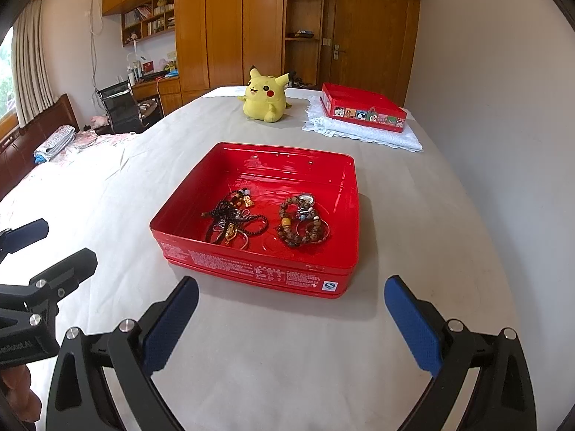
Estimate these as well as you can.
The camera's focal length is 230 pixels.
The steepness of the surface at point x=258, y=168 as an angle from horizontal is 80°.
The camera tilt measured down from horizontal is 45°.
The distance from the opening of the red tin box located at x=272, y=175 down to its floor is 63 mm.
